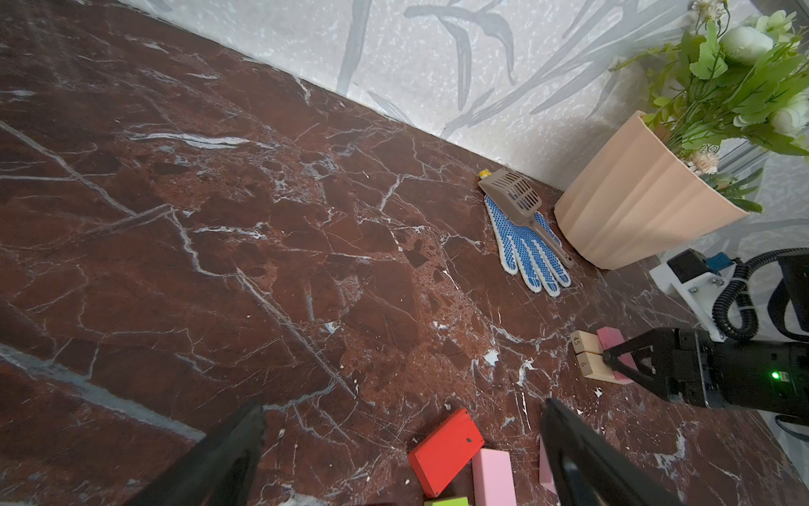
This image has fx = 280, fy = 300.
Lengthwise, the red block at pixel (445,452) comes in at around 61mm.
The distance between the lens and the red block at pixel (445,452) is 218mm.
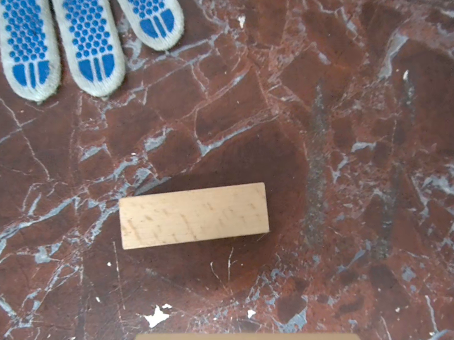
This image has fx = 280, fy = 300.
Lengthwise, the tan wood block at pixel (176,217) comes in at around 74mm.
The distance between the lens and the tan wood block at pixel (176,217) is 142mm.
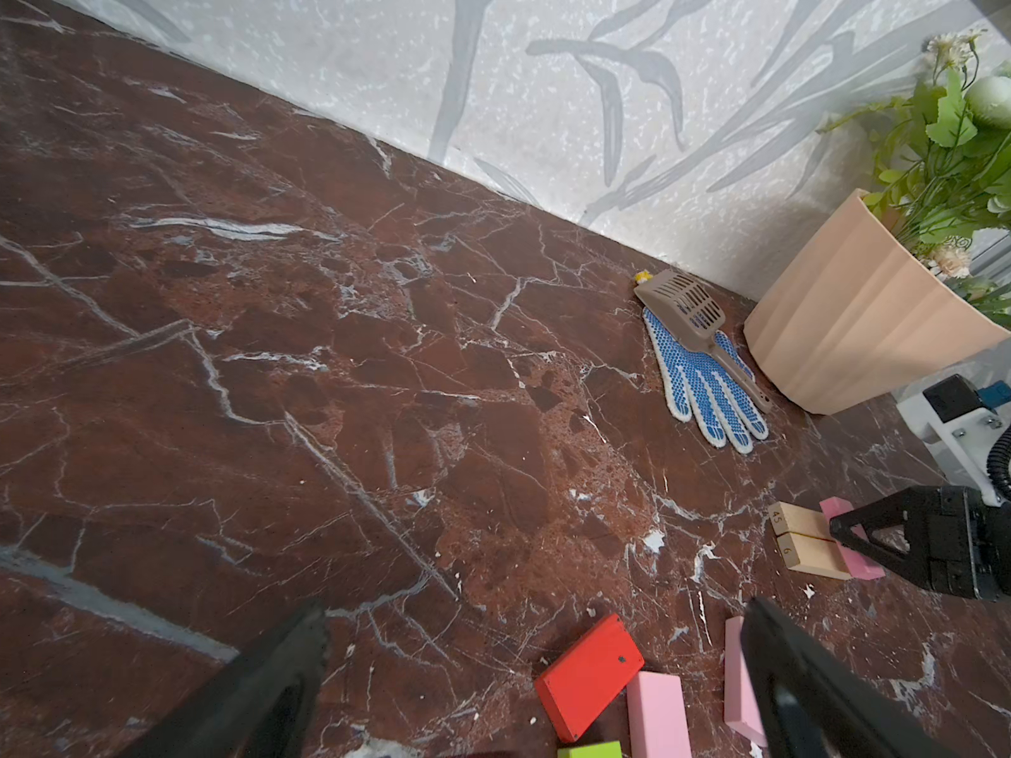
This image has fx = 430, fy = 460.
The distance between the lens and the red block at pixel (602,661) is 235mm.
